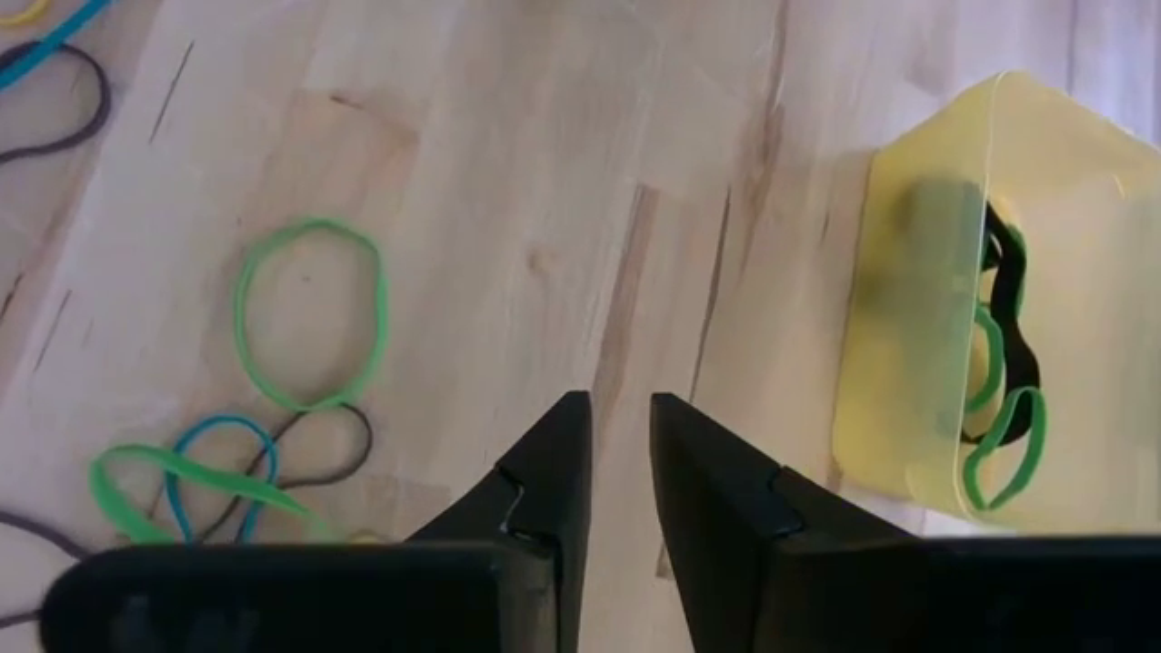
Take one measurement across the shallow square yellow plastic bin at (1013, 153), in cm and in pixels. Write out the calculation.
Real span ≈ 20.7 cm
Opposite edges: (996, 77), (996, 523)
Span in the image = 523 - 77 = 446 px
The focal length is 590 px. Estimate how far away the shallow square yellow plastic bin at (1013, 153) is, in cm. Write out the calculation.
Depth = focal length · real span / span in the image = 590 · 20.7 / 446 = 27.4 cm
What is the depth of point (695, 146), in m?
0.259
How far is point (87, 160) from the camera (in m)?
0.180
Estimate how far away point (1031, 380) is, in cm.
29.1
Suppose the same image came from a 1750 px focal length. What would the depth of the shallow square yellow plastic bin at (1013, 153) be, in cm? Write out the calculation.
Depth = focal length · real span / span in the image = 1750 · 20.7 / 446 = 81.2 cm
